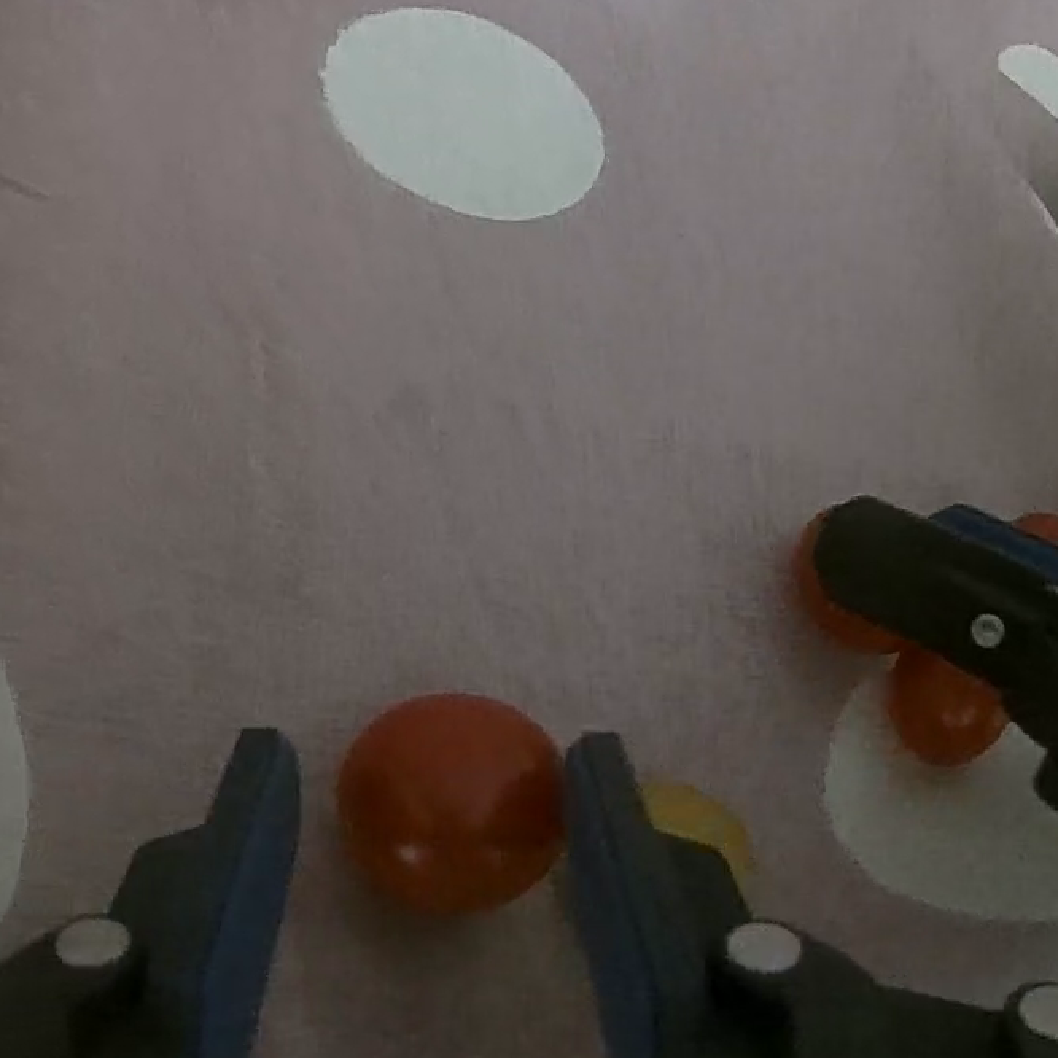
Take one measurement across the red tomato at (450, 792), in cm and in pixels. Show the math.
Physical span ≈ 2.9 cm
Edges: (450, 692), (450, 917)
Span in the image = 917 - 692 = 225 px
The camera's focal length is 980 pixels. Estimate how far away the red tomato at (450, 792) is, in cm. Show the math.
Distance from the camera = focal length · physical span / span in the image = 980 · 2.9 / 225 = 12.6 cm
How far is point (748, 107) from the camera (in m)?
0.247
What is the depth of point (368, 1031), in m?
0.123
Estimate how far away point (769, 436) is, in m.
0.200
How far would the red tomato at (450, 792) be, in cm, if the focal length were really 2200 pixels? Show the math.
Distance from the camera = focal length · physical span / span in the image = 2200 · 2.9 / 225 = 28.4 cm
